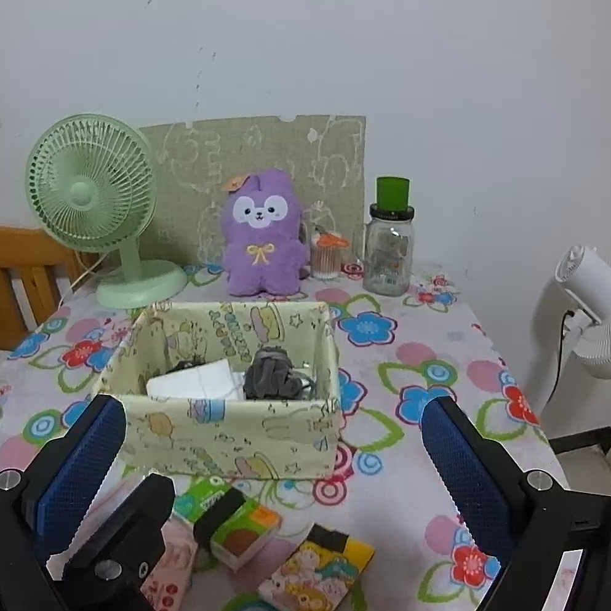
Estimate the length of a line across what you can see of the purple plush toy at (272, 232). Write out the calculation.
True size ~ 13.1 cm
Endpoints: (222, 236), (300, 231)
Apparent size = sqrt((300 - 222)**2 + (236 - 231)**2) = 78 px
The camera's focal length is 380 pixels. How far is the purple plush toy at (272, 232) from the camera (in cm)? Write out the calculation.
Distance from the camera = focal length * true size / apparent size = 380 * 13.1 / 78 = 63.8 cm
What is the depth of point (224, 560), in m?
0.222
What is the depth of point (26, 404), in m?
0.387
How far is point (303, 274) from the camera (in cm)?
67.4
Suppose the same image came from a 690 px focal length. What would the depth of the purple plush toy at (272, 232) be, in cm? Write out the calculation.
Distance from the camera = focal length * true size / apparent size = 690 * 13.1 / 78 = 115.9 cm
